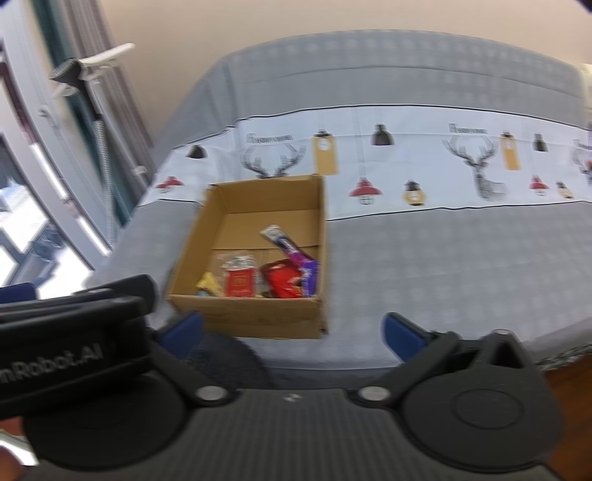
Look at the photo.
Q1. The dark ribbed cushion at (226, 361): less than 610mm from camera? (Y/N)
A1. Y.

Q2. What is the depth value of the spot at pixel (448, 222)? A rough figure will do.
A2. 630mm.

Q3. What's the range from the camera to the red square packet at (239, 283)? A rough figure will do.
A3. 542mm.

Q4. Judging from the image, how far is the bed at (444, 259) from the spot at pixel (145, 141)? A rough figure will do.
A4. 1201mm.

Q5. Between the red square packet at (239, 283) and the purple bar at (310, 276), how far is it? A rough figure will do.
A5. 142mm.

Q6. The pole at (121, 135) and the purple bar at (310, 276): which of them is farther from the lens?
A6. The pole.

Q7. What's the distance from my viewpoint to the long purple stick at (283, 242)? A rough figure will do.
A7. 632mm.

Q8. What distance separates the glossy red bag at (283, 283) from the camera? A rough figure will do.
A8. 540mm.

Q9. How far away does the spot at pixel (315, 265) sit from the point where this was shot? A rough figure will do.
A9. 517mm.

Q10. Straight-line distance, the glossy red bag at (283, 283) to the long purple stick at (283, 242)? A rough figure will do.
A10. 124mm.

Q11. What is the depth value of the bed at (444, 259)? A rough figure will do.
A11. 563mm.

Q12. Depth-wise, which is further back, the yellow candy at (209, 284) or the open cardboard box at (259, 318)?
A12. The yellow candy.

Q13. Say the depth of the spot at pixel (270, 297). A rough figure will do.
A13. 534mm.

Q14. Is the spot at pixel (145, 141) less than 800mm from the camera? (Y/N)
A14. N.

